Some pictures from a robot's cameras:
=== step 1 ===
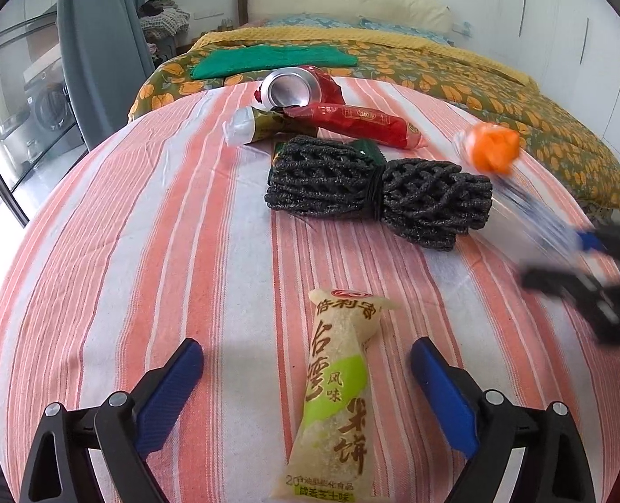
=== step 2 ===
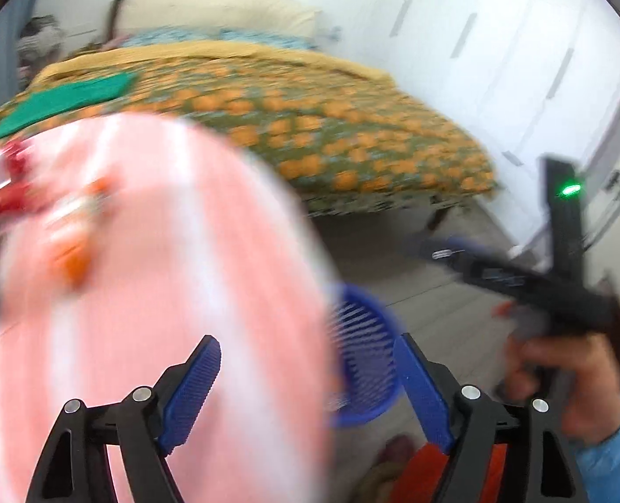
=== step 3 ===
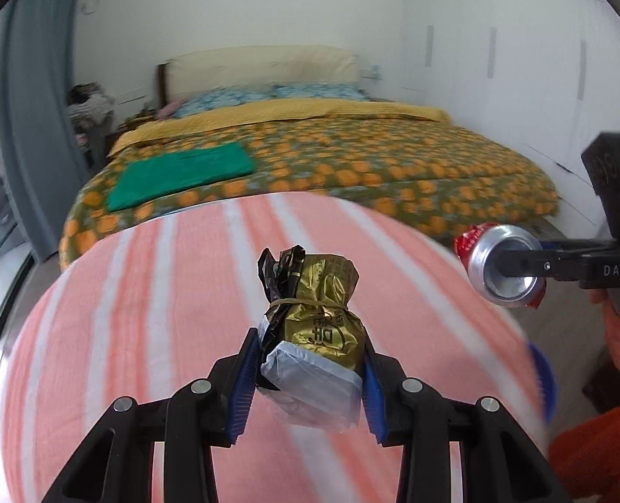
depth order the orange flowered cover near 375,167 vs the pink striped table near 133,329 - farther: orange flowered cover
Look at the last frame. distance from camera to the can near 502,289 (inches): 6.1
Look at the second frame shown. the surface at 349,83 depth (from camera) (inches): 36.3
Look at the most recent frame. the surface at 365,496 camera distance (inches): 4.9
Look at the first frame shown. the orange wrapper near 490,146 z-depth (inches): 5.4
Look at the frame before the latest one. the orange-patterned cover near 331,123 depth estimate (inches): 22.0
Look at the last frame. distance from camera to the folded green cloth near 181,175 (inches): 21.6
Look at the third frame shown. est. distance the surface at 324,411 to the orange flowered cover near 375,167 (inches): 24.2
